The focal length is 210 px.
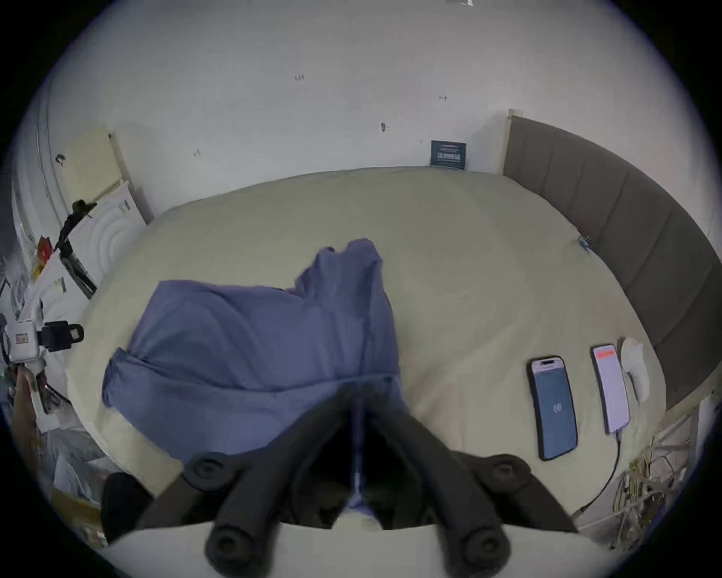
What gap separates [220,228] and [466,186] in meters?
0.849

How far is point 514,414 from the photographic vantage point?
194 mm

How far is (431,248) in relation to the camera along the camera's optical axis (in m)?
0.412

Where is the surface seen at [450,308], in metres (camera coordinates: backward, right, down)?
(-0.313, 0.139, 0.029)

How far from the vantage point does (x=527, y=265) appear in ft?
1.142

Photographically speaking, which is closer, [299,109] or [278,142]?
[299,109]

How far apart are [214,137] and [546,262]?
4.555ft

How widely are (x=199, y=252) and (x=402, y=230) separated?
1.854 feet

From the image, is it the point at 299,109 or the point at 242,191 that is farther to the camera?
the point at 242,191

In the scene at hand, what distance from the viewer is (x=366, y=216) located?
520 mm

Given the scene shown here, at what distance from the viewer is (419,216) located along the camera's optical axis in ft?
1.653

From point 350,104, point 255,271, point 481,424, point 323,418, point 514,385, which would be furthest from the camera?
point 350,104

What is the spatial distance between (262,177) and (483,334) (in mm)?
1129

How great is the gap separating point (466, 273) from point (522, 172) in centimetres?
70.0

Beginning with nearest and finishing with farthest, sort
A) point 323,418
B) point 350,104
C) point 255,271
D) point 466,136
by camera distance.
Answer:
point 323,418
point 255,271
point 350,104
point 466,136

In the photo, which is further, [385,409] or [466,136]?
[466,136]

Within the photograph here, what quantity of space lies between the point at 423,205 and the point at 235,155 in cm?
95.3

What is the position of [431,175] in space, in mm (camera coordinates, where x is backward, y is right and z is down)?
(-739, 276, -447)

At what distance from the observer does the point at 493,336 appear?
0.269 m

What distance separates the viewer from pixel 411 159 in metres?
0.872

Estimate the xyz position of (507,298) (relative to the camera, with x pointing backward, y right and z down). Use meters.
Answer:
(-0.307, 0.246, 0.015)

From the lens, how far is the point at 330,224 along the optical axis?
50.8 cm

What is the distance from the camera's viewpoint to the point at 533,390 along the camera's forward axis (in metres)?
0.207
